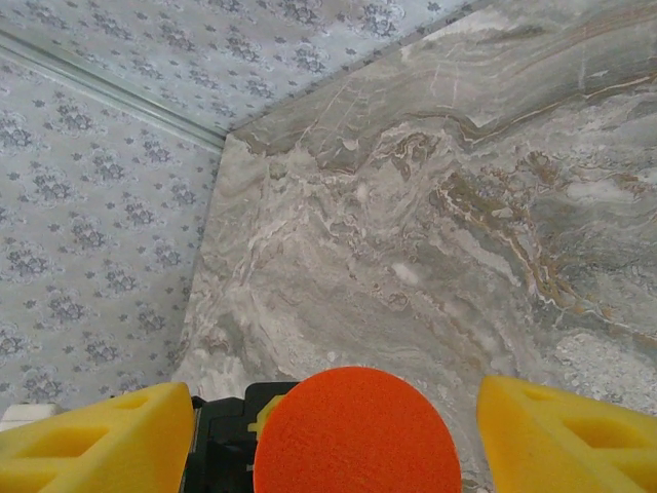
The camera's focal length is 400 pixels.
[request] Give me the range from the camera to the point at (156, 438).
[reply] 7.7 cm
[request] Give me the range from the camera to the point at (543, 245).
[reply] 27.8 cm
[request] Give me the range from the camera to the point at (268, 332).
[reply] 48.5 cm
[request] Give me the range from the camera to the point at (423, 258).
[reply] 34.9 cm
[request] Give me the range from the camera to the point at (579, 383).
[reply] 24.2 cm
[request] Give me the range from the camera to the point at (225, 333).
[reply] 55.8 cm
